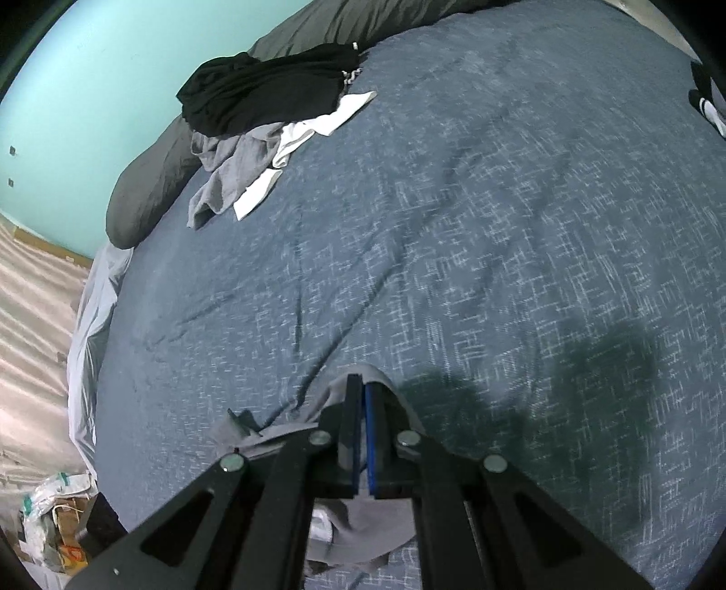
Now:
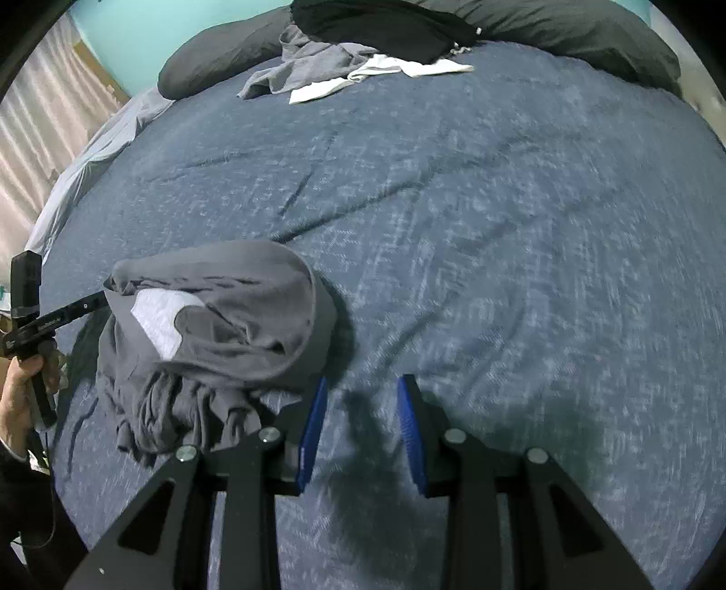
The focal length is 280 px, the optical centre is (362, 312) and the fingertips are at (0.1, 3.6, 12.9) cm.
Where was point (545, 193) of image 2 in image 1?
[509, 206]
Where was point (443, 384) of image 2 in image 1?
[499, 437]
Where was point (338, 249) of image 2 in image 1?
[363, 365]
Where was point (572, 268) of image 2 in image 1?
[565, 273]
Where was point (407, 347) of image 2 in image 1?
[459, 425]
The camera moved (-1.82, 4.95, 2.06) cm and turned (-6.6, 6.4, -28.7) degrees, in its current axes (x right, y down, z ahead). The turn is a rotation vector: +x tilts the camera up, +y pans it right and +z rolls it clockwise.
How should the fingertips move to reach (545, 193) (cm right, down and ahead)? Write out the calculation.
In image 1: (509, 206)
Lens distortion: too large to triangulate
Depth by eye ≈ 16.8 cm
Right of the camera ≈ 14.2 cm
Down from the camera ≈ -9.2 cm
From the fingertips = (right, down, depth) − fingertips = (14.2, -9.2, 16.8) − (0.1, 3.6, 12.9) = (14.1, -12.8, 3.9) cm
Would closing now pinch that exact spot? no
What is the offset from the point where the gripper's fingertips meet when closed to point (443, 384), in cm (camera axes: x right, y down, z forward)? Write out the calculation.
In image 1: (499, 437)
Lens distortion: too large to triangulate
Depth by eye ≈ 13.4 cm
Right of the camera ≈ 4.1 cm
Down from the camera ≈ 3.6 cm
From the fingertips = (right, down, depth) − fingertips = (4.1, 3.6, 13.4) − (0.1, 3.6, 12.9) = (4.0, 0.0, 0.5) cm
Would closing now pinch that exact spot? maybe
